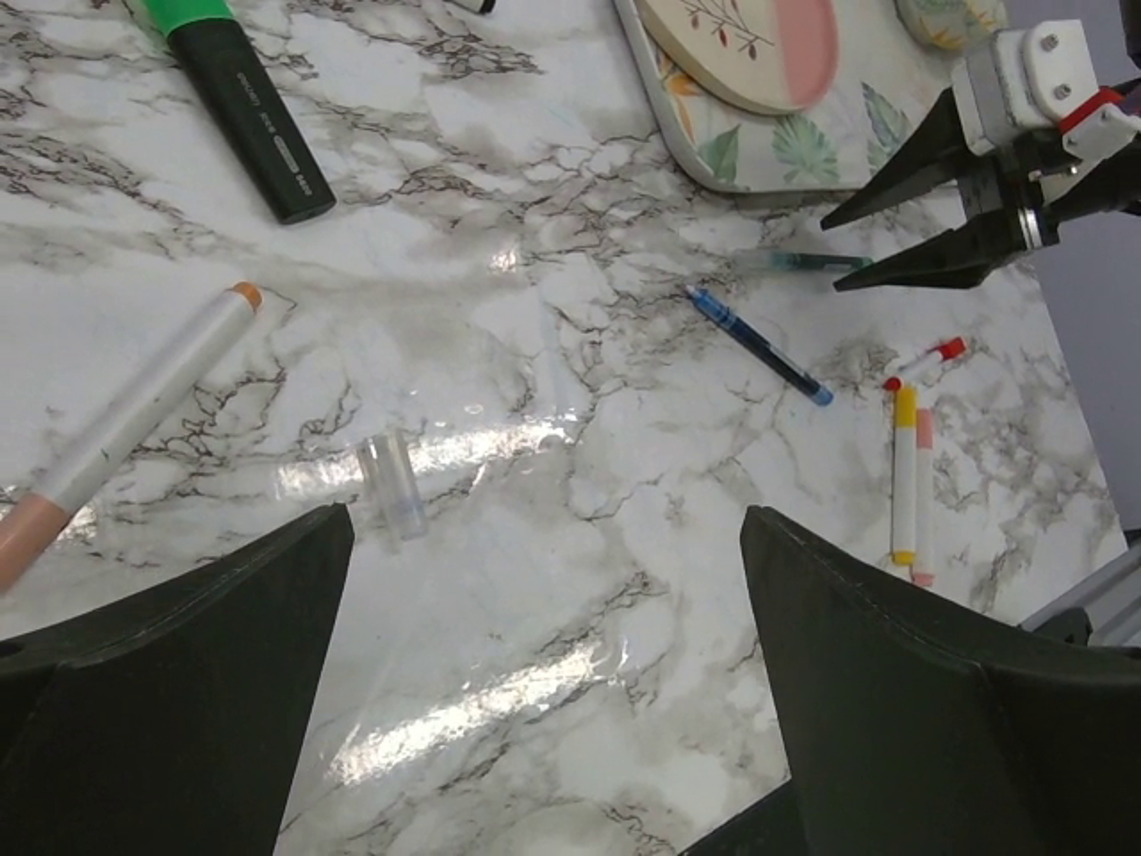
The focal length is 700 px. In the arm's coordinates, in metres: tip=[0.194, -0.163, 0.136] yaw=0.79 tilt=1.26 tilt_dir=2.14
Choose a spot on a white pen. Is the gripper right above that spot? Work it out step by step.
White pen: at (100, 446)
Where the gripper would land: (364, 581)
Gap right in the picture ~ -0.085 m
Gap up in the picture ~ 0.033 m
Picture right, in the arm's axes = (cos(yaw), sin(yaw)) = (cos(0.79), sin(0.79)) = (0.704, 0.710)
Picture up, in the arm's axes = (-sin(yaw), cos(yaw)) = (-0.710, 0.704)
Move = gap right * picture right + gap up * picture up = -0.085 * (0.704, 0.710) + 0.033 * (-0.710, 0.704) = (-0.083, -0.037) m
New position = tip + move = (0.194, -0.163) + (-0.083, -0.037) = (0.111, -0.200) m
Length of the move = sqrt((-0.083)**2 + (-0.037)**2) = 0.091 m
Lined up (within 0.02 m)? 0.091 >= 0.02, so no
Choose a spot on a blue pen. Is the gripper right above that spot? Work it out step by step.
Blue pen: at (710, 307)
Where the gripper would land: (364, 581)
Gap right in the picture ~ 0.173 m
Gap up in the picture ~ 0.155 m
Picture right, in the arm's axes = (cos(yaw), sin(yaw)) = (cos(0.79), sin(0.79)) = (0.704, 0.710)
Picture up, in the arm's axes = (-sin(yaw), cos(yaw)) = (-0.710, 0.704)
Move = gap right * picture right + gap up * picture up = 0.173 * (0.704, 0.710) + 0.155 * (-0.710, 0.704) = (0.012, 0.232) m
New position = tip + move = (0.194, -0.163) + (0.012, 0.232) = (0.206, 0.069) m
Length of the move = sqrt(0.012**2 + 0.232**2) = 0.232 m
Lined up (within 0.02 m)? 0.232 >= 0.02, so no
